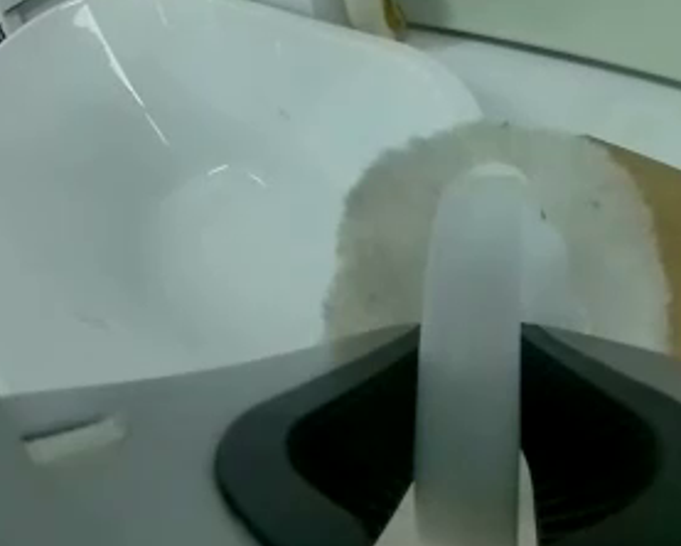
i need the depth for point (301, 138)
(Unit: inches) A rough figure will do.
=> approximately 29 inches
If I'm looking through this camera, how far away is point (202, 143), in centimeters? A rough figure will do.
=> approximately 93 centimeters
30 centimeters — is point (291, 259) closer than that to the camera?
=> no
